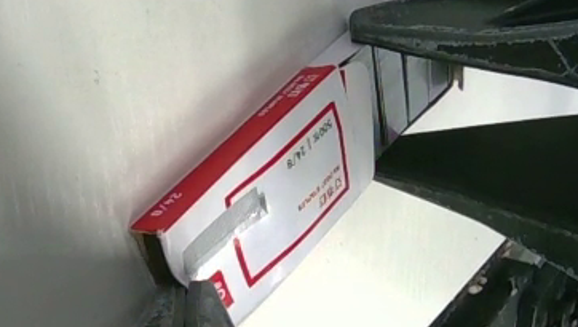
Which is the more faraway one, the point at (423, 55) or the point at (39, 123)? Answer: The point at (423, 55)
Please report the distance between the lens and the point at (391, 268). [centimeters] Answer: 25.2 cm
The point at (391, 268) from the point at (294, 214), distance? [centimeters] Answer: 9.7 cm
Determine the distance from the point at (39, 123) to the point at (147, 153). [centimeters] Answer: 2.8 cm
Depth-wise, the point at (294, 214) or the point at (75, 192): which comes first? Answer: The point at (75, 192)
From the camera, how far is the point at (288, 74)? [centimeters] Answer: 17.4 cm
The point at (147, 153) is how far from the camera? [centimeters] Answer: 13.6 cm
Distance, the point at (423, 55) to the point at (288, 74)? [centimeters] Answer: 3.2 cm
